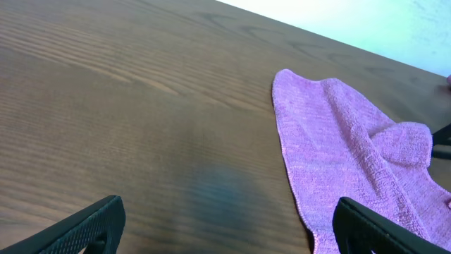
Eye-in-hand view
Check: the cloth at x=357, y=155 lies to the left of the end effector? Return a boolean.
False
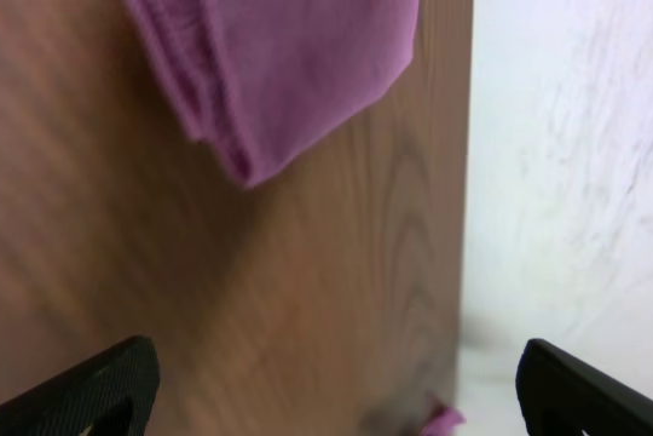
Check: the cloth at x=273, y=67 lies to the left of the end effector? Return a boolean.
True
